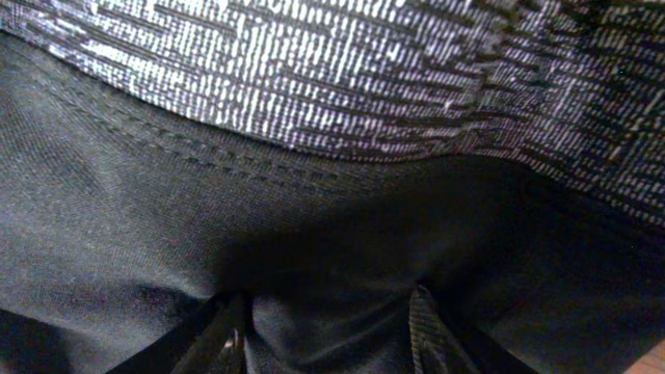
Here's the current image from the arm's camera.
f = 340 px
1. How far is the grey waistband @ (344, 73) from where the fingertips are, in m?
0.065
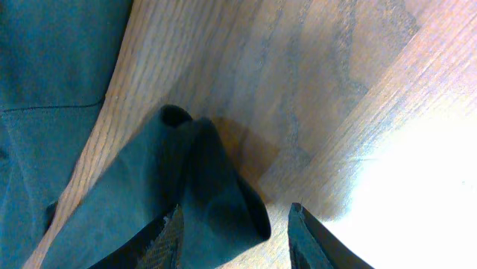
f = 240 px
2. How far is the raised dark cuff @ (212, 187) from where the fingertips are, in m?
0.023
